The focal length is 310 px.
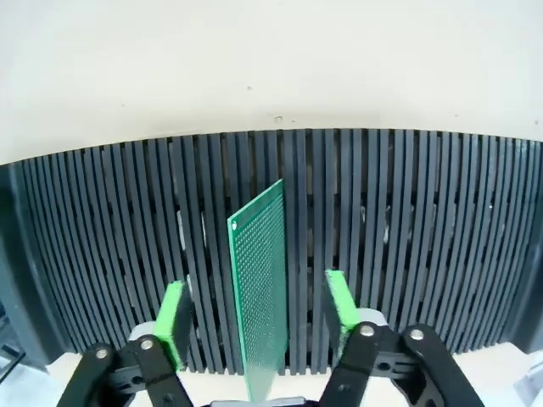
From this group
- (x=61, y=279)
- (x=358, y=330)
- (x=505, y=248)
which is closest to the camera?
(x=358, y=330)

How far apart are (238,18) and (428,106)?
0.437 feet

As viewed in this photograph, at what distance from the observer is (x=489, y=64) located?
162 mm

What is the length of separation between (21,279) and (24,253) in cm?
2.1

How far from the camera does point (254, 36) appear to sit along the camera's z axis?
16.7 centimetres

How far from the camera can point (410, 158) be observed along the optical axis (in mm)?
162

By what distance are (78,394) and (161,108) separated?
0.166 m

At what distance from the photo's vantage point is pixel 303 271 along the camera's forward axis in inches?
7.26

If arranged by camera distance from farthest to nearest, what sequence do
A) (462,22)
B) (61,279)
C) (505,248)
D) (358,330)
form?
(61,279), (505,248), (462,22), (358,330)

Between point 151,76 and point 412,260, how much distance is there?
20.5 cm

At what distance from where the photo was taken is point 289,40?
16.7cm

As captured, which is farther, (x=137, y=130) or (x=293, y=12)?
(x=137, y=130)

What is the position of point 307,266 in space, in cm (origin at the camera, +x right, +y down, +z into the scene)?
(2.1, 3.4, 18.4)

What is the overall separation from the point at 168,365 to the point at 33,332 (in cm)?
20.6

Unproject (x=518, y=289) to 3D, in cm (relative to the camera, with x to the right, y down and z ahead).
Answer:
(19.9, 6.3, 18.6)

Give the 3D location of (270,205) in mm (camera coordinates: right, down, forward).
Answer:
(-1, -3, 149)

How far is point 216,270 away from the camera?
187mm

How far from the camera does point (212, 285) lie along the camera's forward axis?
19.5 centimetres

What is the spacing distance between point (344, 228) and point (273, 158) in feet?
0.188

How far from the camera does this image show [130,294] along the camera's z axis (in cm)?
19.4

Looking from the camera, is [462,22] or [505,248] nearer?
[462,22]

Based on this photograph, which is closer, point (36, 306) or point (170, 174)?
point (170, 174)

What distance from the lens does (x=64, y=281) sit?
195mm
